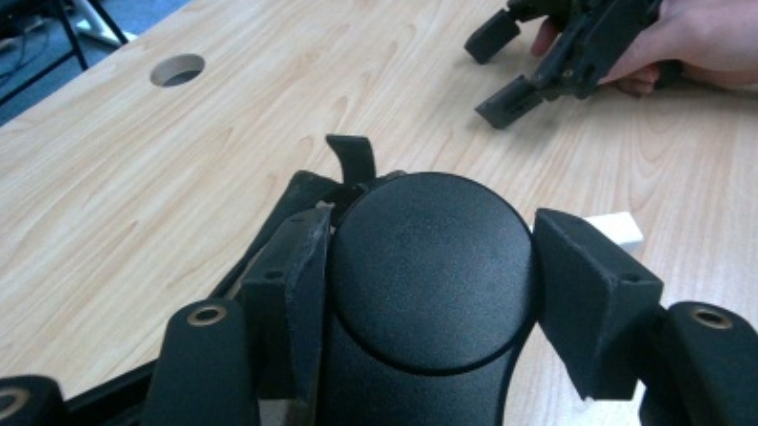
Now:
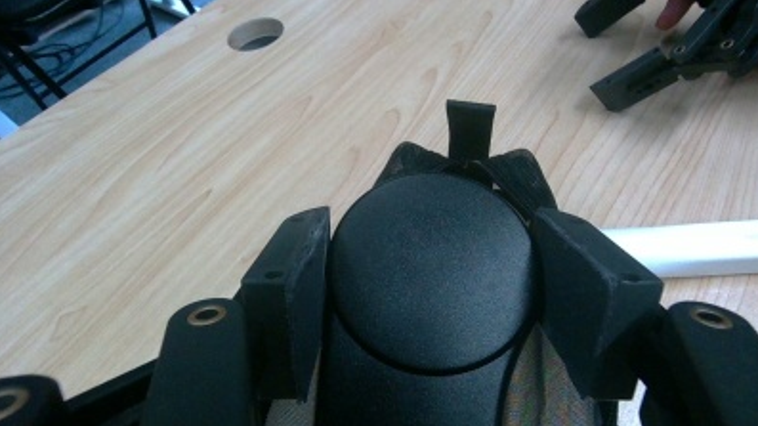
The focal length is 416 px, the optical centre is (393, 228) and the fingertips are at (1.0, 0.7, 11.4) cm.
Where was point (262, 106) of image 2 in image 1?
[185, 139]
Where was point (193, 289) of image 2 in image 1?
[121, 316]
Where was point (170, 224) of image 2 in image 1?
[97, 257]
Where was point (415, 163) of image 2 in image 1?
[307, 189]
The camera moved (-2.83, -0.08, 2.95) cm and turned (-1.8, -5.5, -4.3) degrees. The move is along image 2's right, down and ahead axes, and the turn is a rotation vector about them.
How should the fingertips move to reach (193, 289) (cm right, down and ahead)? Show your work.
Match in image 1: (121, 316)
Lens distortion: small, but there's too little parallax to triangulate reliably
Depth ~ 22.0 cm
Right of the camera = (x - centre x) * depth / focal length = (193 - 393) * 22.0 / 416 = -10.6 cm
Down from the camera = (y - centre y) * depth / focal length = (289 - 228) * 22.0 / 416 = 3.2 cm
Offset = (right, down, depth) - fingertips = (-10.6, 3.2, 22.0) - (1.0, 0.7, 11.4) = (-11.6, 2.5, 10.6) cm
Would closing now pinch that exact spot? no
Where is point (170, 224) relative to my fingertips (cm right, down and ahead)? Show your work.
Match in image 1: (97, 257)
Lens distortion: small, but there's too little parallax to triangulate reliably
Depth ~ 24.8 cm
Right of the camera = (x - centre x) * depth / focal length = (170 - 393) * 24.8 / 416 = -13.3 cm
Down from the camera = (y - centre y) * depth / focal length = (224 - 228) * 24.8 / 416 = -0.2 cm
Offset = (right, down, depth) - fingertips = (-13.3, -0.2, 24.8) - (1.0, 0.7, 11.4) = (-14.3, -0.9, 13.4) cm
Would closing now pinch that exact spot? no
